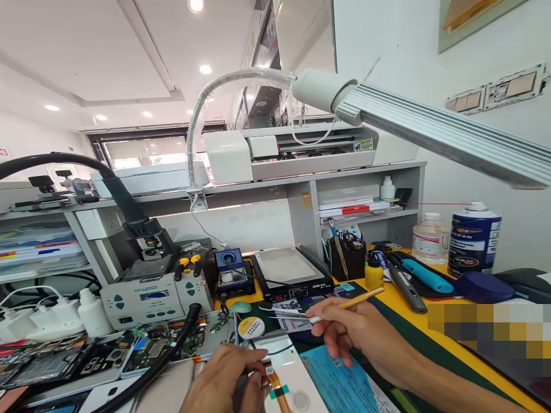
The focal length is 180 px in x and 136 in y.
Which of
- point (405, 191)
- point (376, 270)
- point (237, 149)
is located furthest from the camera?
point (405, 191)

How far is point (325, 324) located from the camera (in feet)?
0.872

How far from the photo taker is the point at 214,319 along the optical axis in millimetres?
364

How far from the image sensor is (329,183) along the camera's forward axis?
56.3 centimetres

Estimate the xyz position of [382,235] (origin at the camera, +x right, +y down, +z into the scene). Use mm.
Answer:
(374, 136, 704)

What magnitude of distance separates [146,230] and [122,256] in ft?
0.506

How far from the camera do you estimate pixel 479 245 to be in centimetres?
43.3

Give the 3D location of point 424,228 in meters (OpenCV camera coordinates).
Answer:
(0.389, 0.079, 0.538)

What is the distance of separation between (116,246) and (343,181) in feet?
2.159

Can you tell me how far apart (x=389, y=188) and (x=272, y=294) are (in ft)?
1.713

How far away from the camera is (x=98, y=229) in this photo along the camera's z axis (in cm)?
35.4

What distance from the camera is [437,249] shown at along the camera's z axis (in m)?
0.517

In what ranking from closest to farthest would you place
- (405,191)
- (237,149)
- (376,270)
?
(237,149) → (376,270) → (405,191)

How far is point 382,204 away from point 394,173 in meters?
0.169

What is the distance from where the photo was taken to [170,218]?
573 millimetres

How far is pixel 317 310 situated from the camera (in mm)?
256

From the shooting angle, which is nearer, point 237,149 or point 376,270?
point 237,149

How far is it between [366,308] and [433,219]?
405mm

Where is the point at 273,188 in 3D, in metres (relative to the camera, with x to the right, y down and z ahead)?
(-0.009, -0.078, 0.617)

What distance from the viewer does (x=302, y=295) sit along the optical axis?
0.401 metres

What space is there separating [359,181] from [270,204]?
0.948ft
